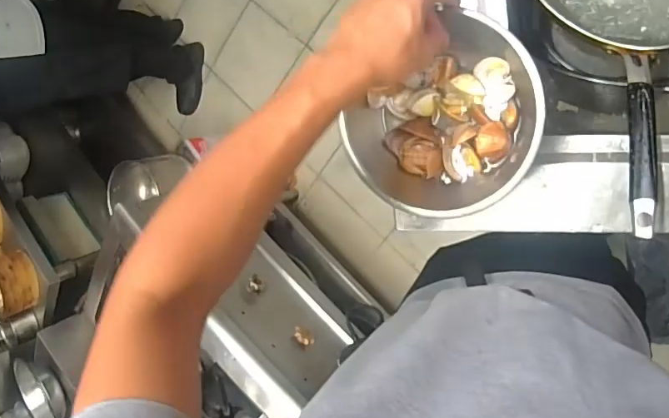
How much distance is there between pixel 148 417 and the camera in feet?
0.82

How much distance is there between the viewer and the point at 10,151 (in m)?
1.68

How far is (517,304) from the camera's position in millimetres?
444

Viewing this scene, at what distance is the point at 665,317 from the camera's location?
2.589ft

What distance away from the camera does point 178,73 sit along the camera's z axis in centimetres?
187.7

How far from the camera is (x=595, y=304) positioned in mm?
513

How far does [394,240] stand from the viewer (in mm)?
1615

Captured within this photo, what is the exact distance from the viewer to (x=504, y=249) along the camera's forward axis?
44.41 inches

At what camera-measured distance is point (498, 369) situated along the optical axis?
0.35m

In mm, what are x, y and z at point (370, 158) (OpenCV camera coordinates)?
(40, -56, 575)
